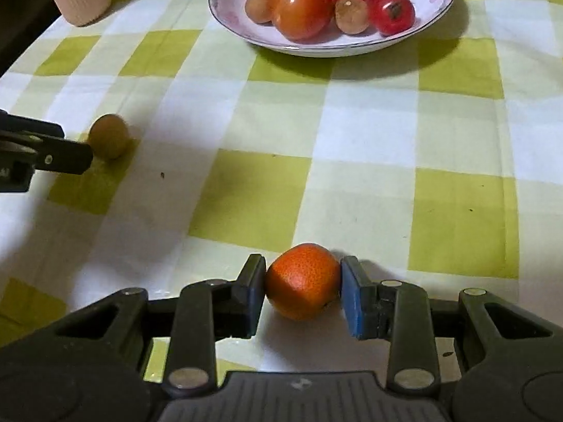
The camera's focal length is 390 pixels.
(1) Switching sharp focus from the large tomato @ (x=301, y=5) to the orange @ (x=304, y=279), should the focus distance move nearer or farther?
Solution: nearer
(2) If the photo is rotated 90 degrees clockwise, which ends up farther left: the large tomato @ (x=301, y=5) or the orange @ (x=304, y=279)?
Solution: the orange
